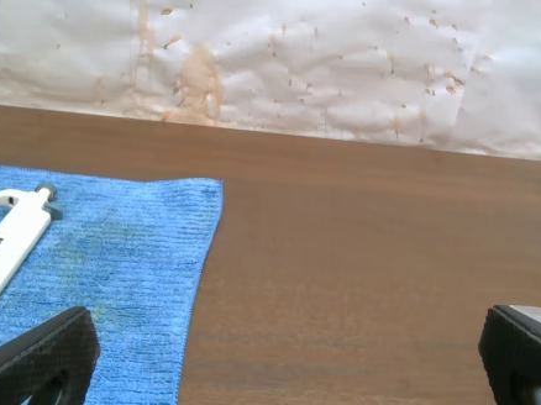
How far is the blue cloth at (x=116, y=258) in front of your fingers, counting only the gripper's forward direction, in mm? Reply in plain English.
The blue cloth is 198mm ahead.
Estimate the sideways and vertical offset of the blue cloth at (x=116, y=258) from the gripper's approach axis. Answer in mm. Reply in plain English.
Move 154mm left and 136mm down.
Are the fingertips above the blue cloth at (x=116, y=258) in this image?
No.
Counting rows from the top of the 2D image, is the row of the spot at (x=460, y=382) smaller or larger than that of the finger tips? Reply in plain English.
The row number is larger for the spot at (x=460, y=382).
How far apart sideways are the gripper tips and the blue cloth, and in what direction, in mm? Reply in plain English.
Should be 154mm left.
